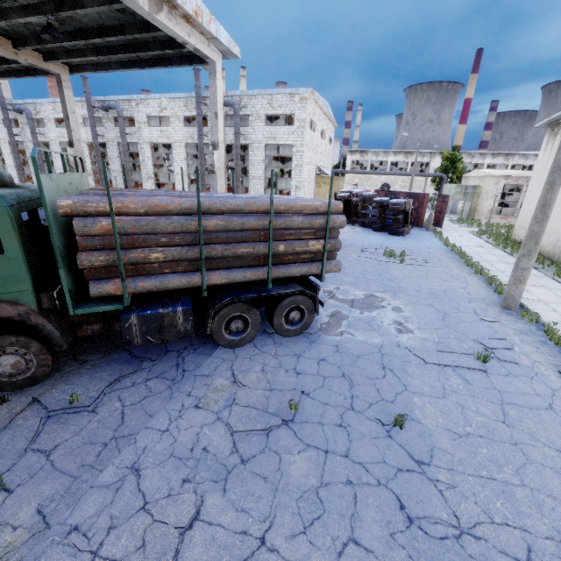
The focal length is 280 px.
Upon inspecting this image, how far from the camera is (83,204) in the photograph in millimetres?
4676

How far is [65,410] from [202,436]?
263 centimetres

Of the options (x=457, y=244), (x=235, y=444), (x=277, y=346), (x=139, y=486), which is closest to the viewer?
(x=139, y=486)

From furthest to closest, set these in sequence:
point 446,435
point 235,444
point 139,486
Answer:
point 446,435
point 235,444
point 139,486

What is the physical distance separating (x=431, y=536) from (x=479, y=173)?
39648mm

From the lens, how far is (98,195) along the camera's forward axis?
17.8ft

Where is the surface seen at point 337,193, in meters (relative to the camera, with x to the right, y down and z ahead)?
(5.53, -8.41, 27.03)

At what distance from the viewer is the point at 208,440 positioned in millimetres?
4637

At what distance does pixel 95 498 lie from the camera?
376cm

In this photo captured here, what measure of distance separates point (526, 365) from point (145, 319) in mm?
9005

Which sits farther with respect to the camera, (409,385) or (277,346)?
(277,346)

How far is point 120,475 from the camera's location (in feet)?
13.3

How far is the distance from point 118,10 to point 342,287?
11.0 metres

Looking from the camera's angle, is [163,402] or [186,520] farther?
[163,402]

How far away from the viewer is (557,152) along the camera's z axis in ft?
27.3

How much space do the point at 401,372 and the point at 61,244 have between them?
736cm

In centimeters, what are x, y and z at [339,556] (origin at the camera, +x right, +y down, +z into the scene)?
(69, 323, 329)

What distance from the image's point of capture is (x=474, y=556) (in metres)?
3.34

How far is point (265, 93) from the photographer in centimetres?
2556

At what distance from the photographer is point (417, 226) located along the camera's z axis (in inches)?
1051

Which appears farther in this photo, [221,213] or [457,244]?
[457,244]

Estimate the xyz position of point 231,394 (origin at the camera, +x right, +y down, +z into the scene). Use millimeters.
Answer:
(-974, 2289, 5613)

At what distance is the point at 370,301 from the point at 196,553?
848 centimetres
